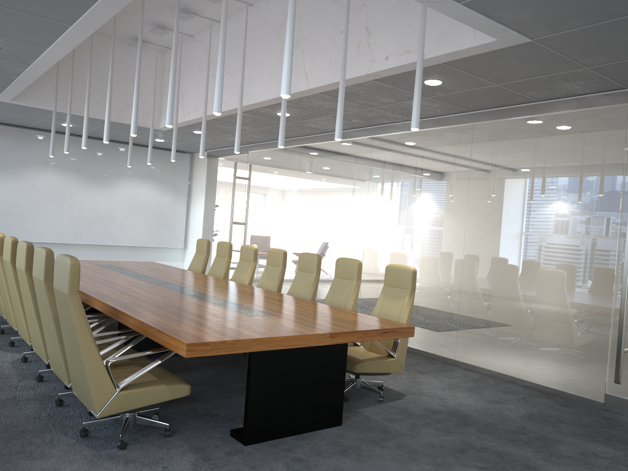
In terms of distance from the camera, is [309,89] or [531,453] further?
[309,89]

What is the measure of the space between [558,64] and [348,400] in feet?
12.8

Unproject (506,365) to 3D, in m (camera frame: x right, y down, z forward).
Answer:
(2.44, 1.64, 6.90)

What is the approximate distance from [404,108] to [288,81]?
414 centimetres

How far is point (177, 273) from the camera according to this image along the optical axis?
8392 mm

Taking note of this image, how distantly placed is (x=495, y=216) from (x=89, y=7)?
5.24 metres

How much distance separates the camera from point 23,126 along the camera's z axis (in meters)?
11.9

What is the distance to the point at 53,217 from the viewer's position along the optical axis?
12391 millimetres

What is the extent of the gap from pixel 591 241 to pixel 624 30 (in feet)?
8.40

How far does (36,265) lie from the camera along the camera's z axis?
464cm

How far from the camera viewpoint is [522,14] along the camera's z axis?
13.7 feet

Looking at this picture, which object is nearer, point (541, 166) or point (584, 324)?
point (584, 324)

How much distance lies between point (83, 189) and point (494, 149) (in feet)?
31.4

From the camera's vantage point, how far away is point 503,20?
14.2ft

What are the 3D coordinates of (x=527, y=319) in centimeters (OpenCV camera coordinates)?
(263, 103, 670)

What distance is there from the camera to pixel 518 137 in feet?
22.7

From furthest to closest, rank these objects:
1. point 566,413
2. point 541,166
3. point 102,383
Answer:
point 541,166
point 566,413
point 102,383

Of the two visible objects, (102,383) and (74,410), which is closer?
(102,383)

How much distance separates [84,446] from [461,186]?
564cm

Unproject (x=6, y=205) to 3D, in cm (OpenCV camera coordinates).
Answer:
(-668, -65, 1181)

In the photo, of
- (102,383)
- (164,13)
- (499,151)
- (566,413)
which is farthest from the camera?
(164,13)

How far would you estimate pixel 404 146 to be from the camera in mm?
8475

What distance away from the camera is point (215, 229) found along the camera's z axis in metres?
13.2
